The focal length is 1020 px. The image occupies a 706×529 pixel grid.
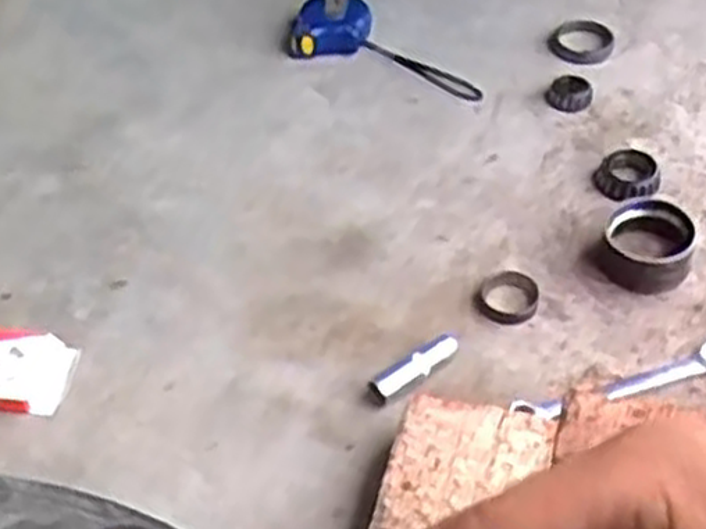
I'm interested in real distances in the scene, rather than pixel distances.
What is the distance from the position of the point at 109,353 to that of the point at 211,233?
0.152 m

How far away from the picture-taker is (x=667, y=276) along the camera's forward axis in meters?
0.852

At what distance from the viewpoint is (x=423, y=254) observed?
882 millimetres

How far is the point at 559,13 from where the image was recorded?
43.31 inches

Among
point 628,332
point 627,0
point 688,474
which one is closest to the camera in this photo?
point 688,474

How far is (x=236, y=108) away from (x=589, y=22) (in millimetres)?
393

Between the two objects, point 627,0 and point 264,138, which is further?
point 627,0

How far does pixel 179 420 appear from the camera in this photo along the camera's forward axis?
0.749 meters

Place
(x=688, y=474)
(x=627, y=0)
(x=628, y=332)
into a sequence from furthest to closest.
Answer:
(x=627, y=0), (x=628, y=332), (x=688, y=474)

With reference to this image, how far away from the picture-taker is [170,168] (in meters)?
0.991

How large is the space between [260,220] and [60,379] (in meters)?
0.225

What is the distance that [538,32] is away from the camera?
42.43 inches

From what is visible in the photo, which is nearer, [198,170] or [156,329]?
[156,329]

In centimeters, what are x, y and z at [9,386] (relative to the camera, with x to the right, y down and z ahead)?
(-27.1, 9.6, 80.9)

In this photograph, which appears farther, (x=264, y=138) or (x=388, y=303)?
(x=264, y=138)

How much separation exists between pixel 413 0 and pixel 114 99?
32.5cm

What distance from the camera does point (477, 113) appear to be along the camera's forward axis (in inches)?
37.60

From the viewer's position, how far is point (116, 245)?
3.049 ft

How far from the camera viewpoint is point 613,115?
1.003 metres

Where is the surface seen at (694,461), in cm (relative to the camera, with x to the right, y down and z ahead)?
(6.8, 3.9, 20.2)

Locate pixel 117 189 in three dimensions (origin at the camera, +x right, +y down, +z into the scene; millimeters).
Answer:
(-225, -72, 983)

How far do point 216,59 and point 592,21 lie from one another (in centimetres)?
40.3

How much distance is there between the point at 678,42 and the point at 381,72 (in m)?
0.316
